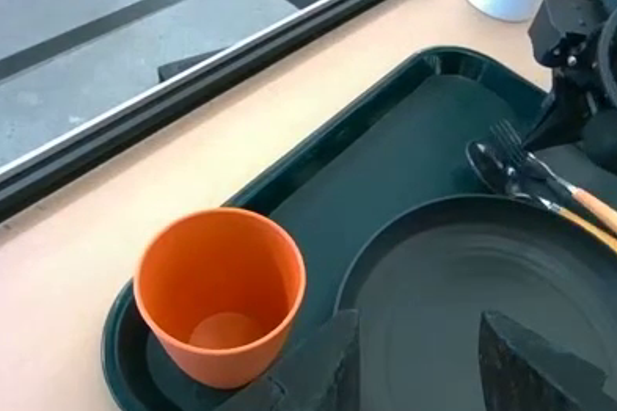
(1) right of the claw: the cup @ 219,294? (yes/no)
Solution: no
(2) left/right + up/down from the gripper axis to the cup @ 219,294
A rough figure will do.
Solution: You'd move 11 centimetres left and 9 centimetres down.
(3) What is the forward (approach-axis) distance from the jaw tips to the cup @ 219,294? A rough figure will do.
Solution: About 21 centimetres along the axis.
